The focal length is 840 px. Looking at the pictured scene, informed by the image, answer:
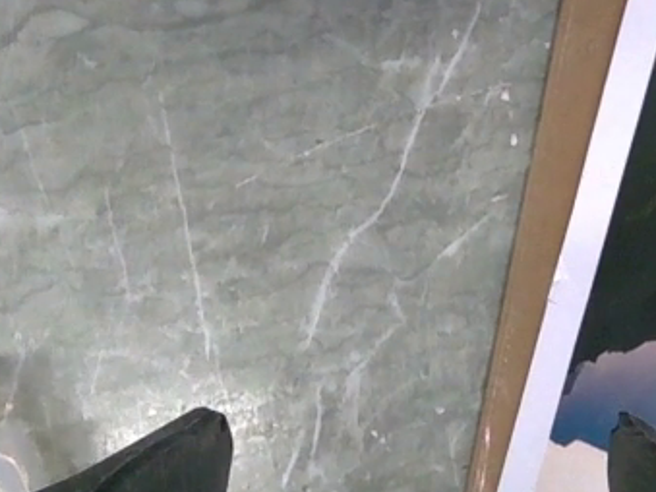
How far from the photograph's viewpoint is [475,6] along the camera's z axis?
28.7 cm

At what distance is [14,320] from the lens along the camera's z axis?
0.958 feet

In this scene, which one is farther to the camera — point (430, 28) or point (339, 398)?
point (339, 398)

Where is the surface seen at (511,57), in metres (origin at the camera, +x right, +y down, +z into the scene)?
(0.065, -0.065, 0.292)

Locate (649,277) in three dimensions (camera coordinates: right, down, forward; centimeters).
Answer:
(12.4, 1.2, 30.9)

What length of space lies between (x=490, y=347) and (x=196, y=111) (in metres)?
0.14

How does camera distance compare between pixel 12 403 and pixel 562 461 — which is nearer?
pixel 12 403

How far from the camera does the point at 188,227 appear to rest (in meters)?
0.29

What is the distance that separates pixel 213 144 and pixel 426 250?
0.268 ft

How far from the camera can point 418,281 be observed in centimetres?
30.5

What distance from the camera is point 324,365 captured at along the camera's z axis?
0.31m

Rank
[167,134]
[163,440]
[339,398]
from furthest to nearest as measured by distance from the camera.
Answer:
[339,398], [167,134], [163,440]

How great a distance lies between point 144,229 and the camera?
0.29 meters

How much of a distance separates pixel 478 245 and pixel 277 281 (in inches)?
2.91

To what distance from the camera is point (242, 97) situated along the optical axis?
11.24 inches

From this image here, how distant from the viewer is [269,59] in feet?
0.93

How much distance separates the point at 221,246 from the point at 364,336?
0.197 feet

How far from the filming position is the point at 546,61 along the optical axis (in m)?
0.29

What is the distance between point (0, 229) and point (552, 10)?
0.20m

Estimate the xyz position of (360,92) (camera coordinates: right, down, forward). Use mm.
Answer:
(12, -51, 289)

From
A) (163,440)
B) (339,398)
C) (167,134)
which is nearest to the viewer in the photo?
(163,440)

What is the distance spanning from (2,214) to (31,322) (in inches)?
1.44
